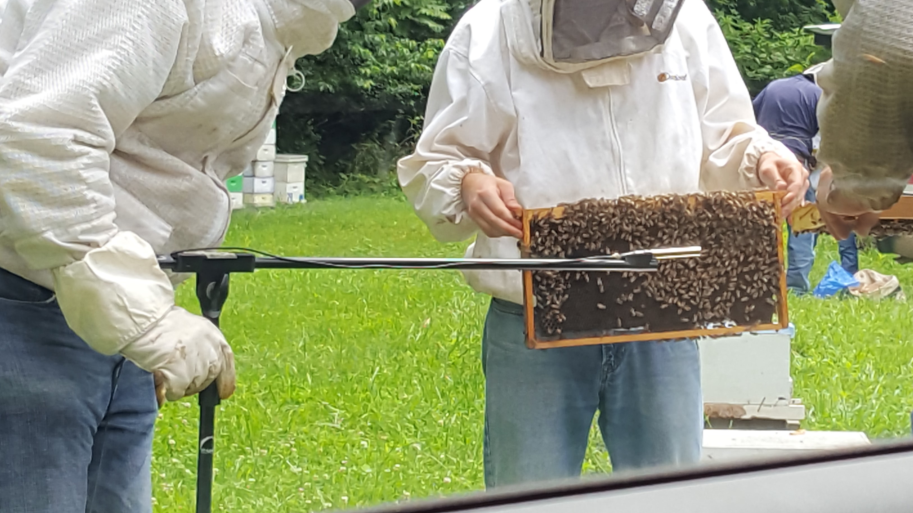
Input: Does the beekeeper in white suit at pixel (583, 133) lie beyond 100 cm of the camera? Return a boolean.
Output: true
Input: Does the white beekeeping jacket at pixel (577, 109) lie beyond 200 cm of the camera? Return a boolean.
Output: true
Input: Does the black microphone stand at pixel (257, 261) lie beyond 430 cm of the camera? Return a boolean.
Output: false
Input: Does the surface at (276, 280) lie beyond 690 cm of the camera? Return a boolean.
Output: false
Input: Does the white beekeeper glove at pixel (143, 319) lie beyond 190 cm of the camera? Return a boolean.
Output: true
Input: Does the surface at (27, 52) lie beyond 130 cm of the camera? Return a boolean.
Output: true
